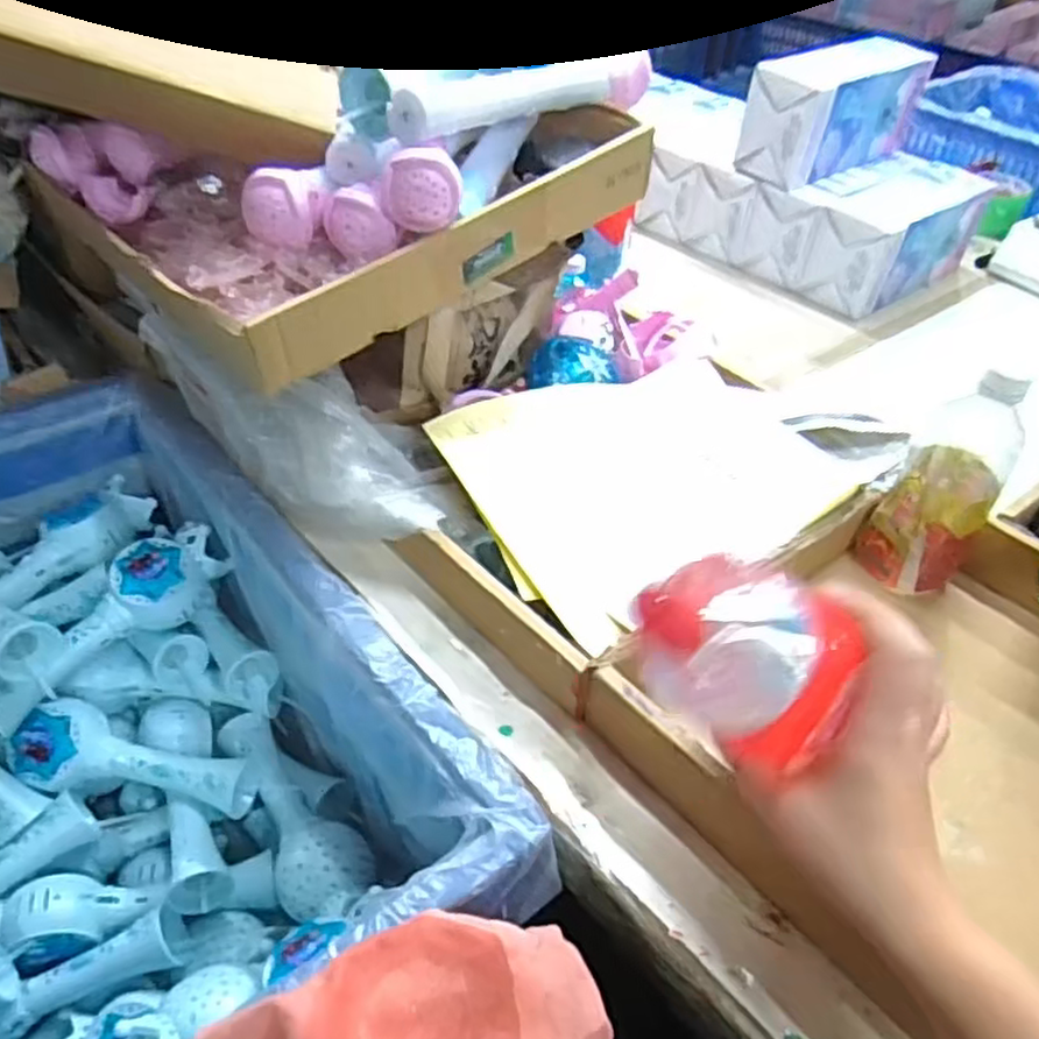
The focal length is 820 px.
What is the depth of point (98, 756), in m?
0.665
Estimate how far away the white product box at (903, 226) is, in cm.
101.0
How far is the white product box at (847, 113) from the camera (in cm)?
99.4
